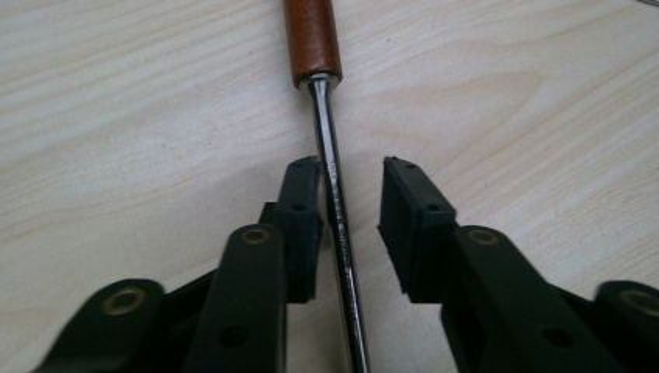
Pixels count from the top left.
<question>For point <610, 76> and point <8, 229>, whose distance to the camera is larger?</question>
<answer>It would be point <610, 76>.</answer>
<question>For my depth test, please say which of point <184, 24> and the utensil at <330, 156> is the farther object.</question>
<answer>Point <184, 24> is deeper.</answer>
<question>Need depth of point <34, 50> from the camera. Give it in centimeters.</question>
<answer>Roughly 12.4 centimeters.</answer>
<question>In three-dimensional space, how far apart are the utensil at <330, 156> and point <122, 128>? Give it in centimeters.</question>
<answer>Close to 8.0 centimeters.</answer>
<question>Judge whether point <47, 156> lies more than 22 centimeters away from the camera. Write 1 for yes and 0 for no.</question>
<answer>0</answer>
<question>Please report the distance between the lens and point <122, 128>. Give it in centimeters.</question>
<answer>12.2 centimeters or so.</answer>
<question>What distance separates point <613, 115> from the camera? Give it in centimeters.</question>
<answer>13.6 centimeters, roughly.</answer>
